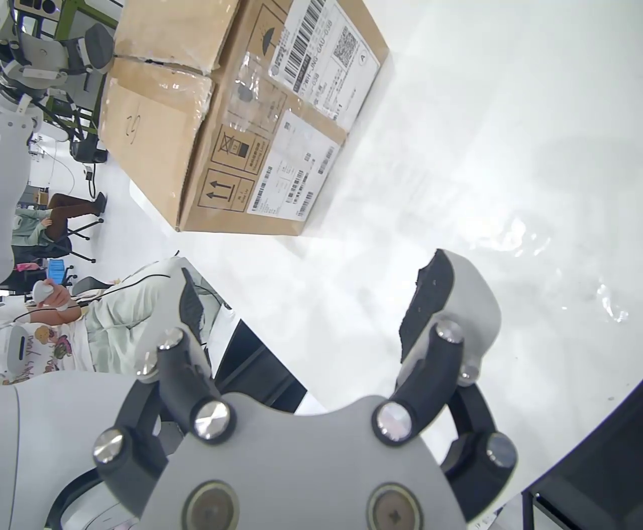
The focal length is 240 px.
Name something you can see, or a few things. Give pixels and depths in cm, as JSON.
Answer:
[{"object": "box", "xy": [200, 126], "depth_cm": 17.3}]

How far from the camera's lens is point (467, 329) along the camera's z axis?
0.074 metres

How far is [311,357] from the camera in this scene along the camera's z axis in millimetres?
325

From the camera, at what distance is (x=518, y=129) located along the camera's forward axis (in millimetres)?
185

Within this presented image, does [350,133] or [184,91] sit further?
[350,133]

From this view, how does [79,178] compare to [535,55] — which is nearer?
[535,55]

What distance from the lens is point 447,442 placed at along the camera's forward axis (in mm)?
223

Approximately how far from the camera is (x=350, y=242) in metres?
0.285

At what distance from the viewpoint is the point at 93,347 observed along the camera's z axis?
75.6cm

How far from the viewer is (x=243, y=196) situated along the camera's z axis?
22.4 centimetres

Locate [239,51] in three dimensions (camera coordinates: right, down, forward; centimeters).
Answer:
(-4.7, -13.5, 15.3)

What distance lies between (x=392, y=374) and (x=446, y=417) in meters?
0.063

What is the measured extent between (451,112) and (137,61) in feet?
1.075

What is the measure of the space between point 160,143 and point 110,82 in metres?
0.232

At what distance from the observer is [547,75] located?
169 mm

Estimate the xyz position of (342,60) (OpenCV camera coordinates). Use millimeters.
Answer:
(30, -177, 211)

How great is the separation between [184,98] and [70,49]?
0.294 meters

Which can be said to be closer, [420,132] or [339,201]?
[420,132]
